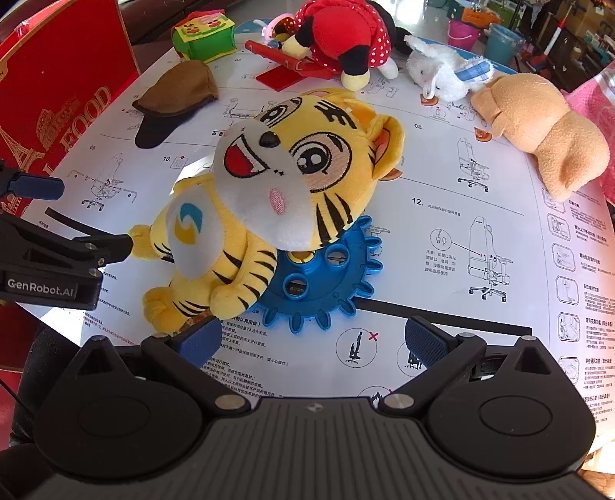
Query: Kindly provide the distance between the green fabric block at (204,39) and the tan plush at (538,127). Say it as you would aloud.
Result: Four hundred sixty millimetres
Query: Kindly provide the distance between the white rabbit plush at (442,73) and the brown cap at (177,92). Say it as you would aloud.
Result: Three hundred twenty-nine millimetres
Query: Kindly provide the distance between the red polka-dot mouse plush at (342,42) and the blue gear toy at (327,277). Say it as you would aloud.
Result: Two hundred fifty millimetres
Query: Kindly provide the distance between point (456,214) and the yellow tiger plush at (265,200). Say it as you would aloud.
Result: One hundred ninety-three millimetres
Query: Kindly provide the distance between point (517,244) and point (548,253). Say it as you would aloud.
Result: Forty-nine millimetres
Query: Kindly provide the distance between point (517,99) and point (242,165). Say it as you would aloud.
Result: Three hundred twenty-one millimetres
